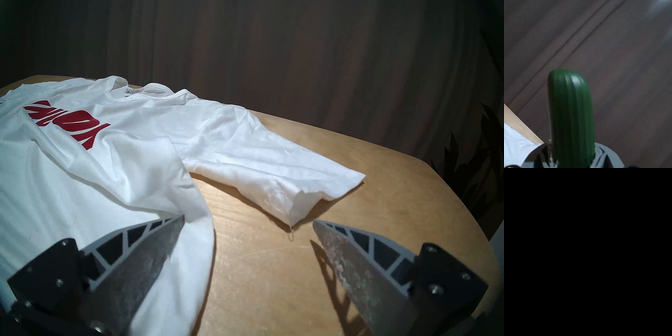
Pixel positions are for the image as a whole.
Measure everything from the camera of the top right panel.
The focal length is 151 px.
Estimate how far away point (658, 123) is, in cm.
106.2
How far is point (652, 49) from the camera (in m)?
1.077
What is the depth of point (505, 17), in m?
1.053
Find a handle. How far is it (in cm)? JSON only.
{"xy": [571, 127], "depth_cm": 8.9}
